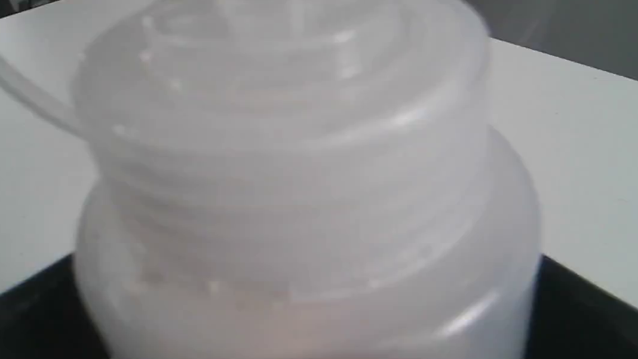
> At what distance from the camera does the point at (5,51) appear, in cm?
53.5
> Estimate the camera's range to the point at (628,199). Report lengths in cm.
29.3
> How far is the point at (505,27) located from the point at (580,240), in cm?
101.8
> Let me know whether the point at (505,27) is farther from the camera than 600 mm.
Yes.
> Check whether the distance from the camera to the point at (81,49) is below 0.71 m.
Yes.
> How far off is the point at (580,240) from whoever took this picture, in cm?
27.4
